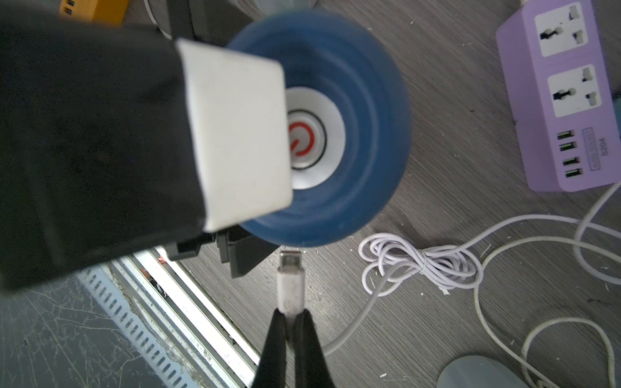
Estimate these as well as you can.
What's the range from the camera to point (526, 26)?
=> 18.4 centimeters
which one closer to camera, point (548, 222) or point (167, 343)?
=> Point (548, 222)
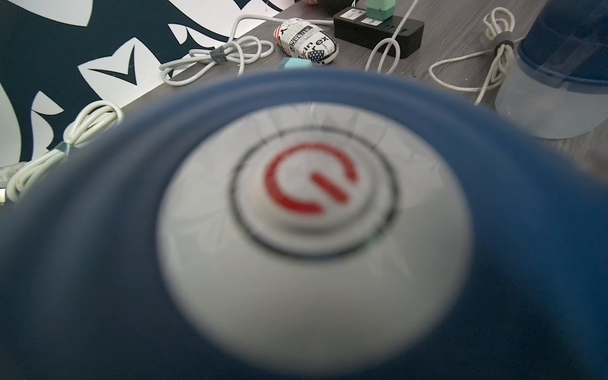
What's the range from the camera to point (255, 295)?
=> 9.9 centimeters
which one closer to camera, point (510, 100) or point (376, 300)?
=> Point (376, 300)
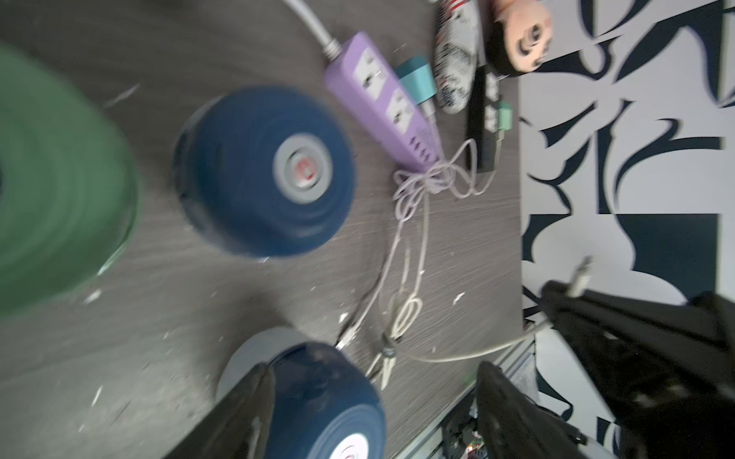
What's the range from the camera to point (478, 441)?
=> 46.1 centimeters
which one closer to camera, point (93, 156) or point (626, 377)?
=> Point (93, 156)
